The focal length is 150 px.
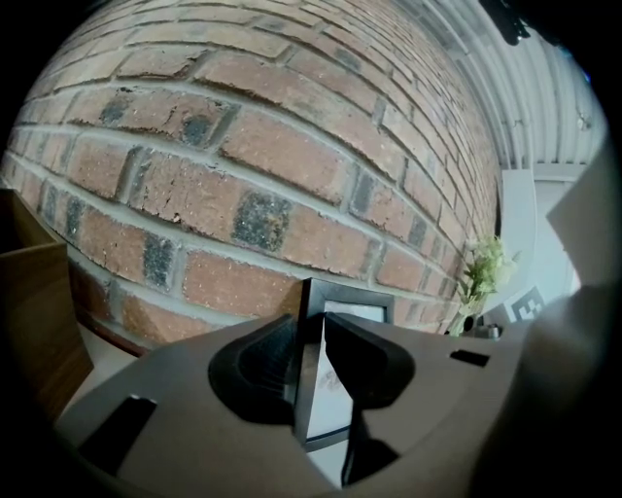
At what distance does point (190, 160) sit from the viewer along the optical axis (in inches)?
3.08

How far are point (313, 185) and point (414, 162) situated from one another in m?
0.155

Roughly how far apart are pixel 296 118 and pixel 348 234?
0.112 metres

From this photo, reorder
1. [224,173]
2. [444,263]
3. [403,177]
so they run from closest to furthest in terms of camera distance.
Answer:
[224,173] < [403,177] < [444,263]

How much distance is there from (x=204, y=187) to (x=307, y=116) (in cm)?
10.1

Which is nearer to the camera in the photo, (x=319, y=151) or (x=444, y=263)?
(x=319, y=151)

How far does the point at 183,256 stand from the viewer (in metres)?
0.087

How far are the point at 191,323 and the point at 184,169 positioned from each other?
0.392ft

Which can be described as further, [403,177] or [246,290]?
[403,177]

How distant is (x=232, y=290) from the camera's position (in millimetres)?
103

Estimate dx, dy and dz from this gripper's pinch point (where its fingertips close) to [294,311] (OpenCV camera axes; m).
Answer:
(-0.021, 0.006, 0.014)

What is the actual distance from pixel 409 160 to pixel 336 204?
0.131 meters

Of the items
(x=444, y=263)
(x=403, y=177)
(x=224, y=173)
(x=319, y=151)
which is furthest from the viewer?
(x=444, y=263)

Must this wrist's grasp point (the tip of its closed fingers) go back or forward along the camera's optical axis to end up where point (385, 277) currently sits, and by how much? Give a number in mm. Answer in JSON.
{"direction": "forward", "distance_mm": 51}

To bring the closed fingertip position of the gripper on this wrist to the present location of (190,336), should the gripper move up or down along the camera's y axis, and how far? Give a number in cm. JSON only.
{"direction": "down", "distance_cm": 2.5}

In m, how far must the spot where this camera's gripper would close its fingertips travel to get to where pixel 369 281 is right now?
0.074

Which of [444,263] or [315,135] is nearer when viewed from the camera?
[315,135]

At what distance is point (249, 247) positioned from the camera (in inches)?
4.06

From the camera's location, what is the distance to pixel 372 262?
0.149 metres

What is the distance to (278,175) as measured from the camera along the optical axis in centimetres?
10.3

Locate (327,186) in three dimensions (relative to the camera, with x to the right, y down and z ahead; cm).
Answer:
(1.5, -5.0, 11.8)

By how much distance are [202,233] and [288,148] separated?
0.297 feet

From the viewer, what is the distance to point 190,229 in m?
0.086

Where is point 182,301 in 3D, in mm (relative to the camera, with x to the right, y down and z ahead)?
(-99, 44, 89)

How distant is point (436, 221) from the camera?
19.2 cm

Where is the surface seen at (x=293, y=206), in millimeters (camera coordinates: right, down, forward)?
(-12, -30, 110)

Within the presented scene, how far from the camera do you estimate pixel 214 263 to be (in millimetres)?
96
